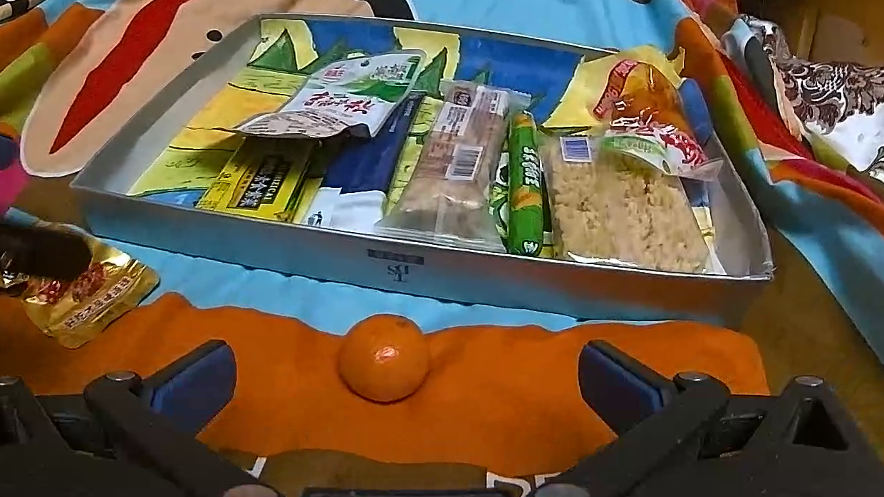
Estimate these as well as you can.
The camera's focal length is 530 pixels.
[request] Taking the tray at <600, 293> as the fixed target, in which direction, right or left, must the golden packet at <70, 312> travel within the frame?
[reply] Right.
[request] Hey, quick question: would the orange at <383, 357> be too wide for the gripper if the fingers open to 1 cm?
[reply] Yes.
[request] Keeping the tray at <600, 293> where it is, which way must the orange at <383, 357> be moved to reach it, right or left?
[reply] Right.
